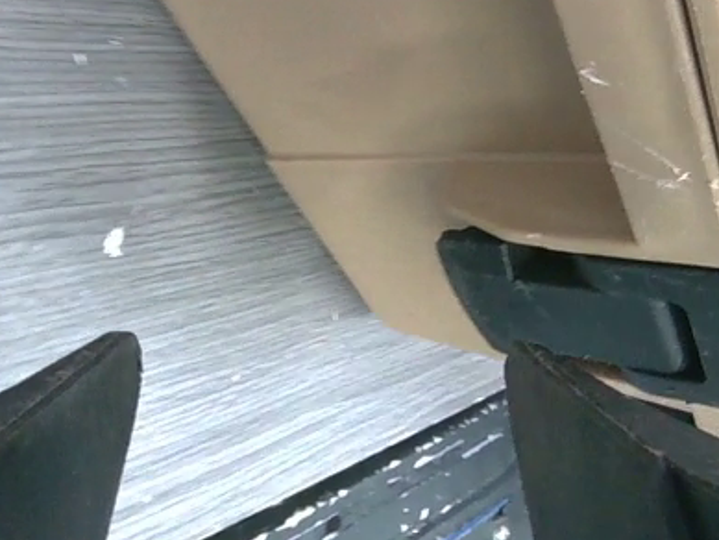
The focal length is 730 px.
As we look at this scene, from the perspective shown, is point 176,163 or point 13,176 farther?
point 176,163

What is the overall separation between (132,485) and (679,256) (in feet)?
0.61

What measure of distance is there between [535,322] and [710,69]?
90 mm

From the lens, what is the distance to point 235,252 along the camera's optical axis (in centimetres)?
26.5

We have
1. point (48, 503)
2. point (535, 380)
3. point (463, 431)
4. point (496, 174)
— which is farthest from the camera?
point (463, 431)

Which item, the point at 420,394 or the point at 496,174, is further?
the point at 420,394

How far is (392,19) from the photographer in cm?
17.0

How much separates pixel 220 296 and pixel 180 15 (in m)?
0.10

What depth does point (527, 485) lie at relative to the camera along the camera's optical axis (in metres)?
0.14

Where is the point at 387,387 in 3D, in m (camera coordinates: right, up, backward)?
(0.013, -0.054, -0.338)

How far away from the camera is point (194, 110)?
9.69 inches

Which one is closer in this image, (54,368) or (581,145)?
(54,368)

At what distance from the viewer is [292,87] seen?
0.22m

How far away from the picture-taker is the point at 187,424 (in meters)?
0.26

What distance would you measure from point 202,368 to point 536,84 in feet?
0.52

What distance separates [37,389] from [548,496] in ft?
0.28

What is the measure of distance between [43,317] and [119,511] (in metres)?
0.07

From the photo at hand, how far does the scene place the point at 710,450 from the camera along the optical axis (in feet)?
0.30

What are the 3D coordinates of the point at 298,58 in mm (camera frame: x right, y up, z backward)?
(-17, 60, -203)

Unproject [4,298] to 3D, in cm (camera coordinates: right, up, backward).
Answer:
(-10.2, -0.8, -20.4)

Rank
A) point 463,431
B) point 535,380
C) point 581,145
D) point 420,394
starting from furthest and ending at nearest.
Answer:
point 463,431 → point 420,394 → point 581,145 → point 535,380

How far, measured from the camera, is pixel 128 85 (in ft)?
0.74

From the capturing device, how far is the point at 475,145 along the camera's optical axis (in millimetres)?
186
